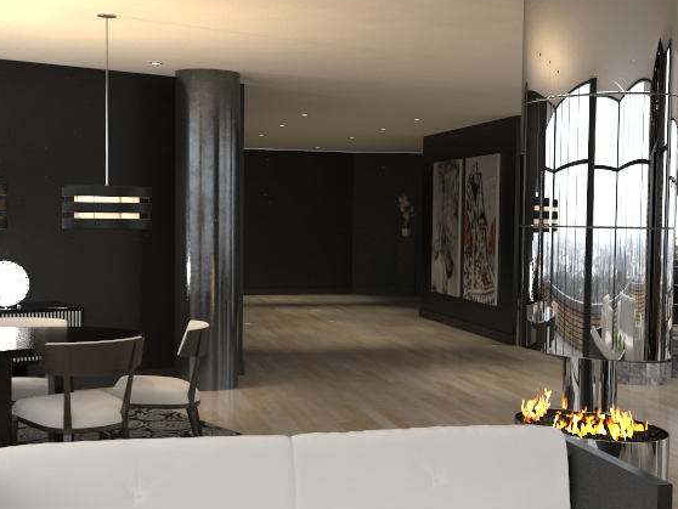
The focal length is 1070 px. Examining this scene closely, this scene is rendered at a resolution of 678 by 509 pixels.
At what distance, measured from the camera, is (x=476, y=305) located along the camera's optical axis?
1388 centimetres

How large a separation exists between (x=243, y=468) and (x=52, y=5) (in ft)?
13.1

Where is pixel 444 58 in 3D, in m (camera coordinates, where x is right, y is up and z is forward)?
(0.81, 1.50, 8.26)

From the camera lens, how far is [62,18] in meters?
6.92

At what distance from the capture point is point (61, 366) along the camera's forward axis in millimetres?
5932

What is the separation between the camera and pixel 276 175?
20.3 meters

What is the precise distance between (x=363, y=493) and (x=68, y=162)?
634 cm

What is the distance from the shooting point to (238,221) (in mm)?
9440

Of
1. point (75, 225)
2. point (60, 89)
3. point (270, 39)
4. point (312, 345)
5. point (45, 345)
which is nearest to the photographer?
point (45, 345)

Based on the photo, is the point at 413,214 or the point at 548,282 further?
the point at 413,214

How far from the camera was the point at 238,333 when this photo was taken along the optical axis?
10.1 meters

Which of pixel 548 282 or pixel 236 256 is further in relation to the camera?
pixel 236 256

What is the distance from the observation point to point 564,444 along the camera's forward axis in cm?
367

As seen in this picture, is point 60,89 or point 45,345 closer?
point 45,345

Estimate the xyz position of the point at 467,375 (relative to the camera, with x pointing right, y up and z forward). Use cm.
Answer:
(123, -117, 1023)

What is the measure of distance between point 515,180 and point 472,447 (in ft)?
30.6

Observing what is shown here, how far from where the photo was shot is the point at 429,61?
8406 millimetres

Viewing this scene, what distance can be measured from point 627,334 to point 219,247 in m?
5.09

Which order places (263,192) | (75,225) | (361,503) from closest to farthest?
(361,503) < (75,225) < (263,192)

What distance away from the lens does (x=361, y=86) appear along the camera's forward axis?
10.2 meters

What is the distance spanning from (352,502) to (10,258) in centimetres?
613

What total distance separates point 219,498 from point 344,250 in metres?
17.3

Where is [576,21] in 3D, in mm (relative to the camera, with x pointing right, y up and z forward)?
(1067, 1046, 4788)
